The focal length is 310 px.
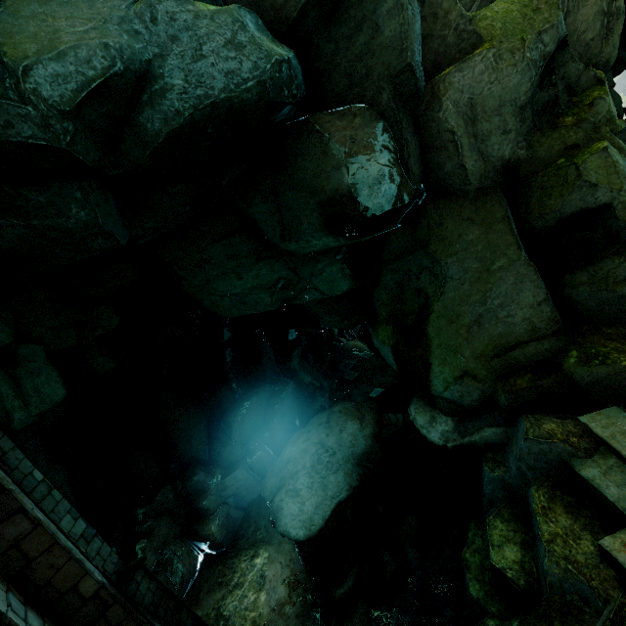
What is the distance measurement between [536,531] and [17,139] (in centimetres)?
1184

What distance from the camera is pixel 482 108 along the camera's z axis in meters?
7.60

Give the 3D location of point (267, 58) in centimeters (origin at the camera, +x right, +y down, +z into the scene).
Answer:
(-88, -495, 609)

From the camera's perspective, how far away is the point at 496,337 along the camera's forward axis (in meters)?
8.23

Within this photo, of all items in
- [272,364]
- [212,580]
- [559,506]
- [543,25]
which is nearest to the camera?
[559,506]

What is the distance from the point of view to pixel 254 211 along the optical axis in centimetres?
963

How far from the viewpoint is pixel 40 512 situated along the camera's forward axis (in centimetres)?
439

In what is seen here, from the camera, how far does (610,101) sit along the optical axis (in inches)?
321

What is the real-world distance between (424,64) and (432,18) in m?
0.95

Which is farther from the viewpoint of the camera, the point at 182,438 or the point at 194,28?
the point at 182,438

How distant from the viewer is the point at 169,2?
5625 millimetres

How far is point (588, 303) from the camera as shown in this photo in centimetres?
768

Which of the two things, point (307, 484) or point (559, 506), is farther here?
point (307, 484)

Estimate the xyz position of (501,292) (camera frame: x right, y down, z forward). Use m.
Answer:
(4.80, -0.51, 7.97)

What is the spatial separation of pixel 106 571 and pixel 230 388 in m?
12.9

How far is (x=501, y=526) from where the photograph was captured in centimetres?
720

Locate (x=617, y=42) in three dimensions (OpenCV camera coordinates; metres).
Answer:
(9.83, -8.73, 10.10)

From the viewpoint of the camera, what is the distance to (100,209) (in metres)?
6.33

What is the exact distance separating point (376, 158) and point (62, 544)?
8928mm

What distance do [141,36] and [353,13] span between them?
4.28m

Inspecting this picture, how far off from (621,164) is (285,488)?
1350 cm

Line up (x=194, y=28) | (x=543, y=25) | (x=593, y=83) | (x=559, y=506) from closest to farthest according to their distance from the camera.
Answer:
1. (x=194, y=28)
2. (x=559, y=506)
3. (x=543, y=25)
4. (x=593, y=83)

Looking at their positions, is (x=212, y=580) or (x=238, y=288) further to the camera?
(x=212, y=580)
